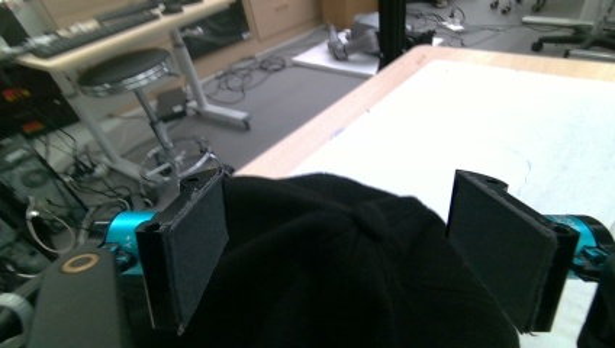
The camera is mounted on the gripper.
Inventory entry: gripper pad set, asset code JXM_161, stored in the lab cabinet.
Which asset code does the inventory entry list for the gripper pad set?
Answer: The gripper pad set is listed under asset code JXM_161.
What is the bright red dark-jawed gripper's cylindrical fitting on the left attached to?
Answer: The fitting is teal blue, not red; it's beside the left gripper pad.
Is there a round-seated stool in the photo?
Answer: Yes, a stool with a round seat stands at the upper left.
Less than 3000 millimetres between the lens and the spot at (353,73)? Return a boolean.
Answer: true
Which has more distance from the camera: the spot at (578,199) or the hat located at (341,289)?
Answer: the spot at (578,199)
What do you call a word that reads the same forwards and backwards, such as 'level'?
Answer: A palindrome
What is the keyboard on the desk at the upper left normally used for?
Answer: It is normally used for typing text and commands into a computer.
